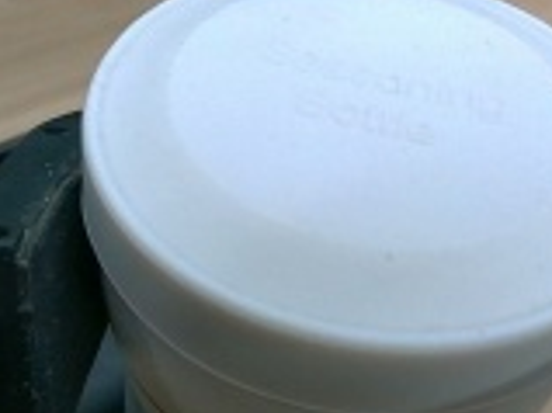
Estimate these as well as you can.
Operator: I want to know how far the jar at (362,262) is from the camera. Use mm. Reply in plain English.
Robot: About 55 millimetres from the camera.
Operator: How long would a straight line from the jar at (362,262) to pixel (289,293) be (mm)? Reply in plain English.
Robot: Around 6 millimetres.
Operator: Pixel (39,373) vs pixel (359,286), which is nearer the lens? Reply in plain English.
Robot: That would be pixel (359,286).
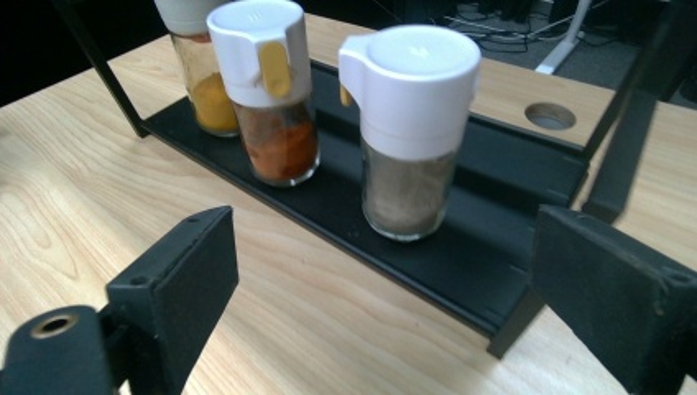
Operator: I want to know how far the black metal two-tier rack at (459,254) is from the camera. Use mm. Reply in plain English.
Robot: About 248 millimetres from the camera.
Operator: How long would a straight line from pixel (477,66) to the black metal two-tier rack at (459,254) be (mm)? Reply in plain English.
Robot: Around 129 millimetres.
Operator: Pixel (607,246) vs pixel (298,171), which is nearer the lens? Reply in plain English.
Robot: That would be pixel (607,246).
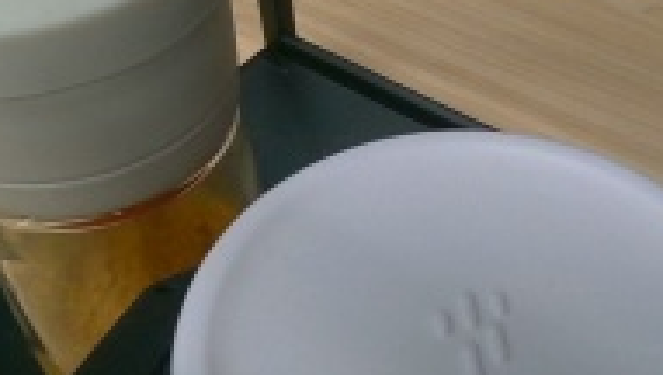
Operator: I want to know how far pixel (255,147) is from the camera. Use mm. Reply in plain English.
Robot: About 284 millimetres from the camera.
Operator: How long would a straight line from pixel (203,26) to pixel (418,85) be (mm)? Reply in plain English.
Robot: Around 218 millimetres.
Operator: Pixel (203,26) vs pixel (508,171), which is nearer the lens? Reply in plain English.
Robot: That would be pixel (508,171).
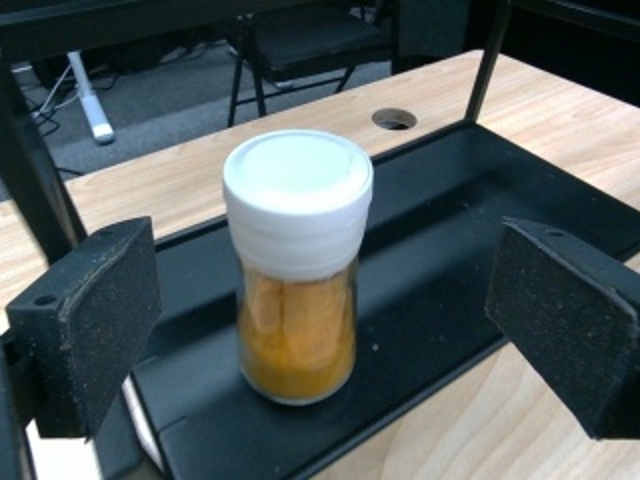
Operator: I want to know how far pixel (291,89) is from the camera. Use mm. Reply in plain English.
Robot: About 1710 millimetres from the camera.
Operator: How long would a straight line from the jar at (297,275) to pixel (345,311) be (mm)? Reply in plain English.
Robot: Around 46 millimetres.
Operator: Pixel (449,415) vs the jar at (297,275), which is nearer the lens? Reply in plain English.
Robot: That would be the jar at (297,275).
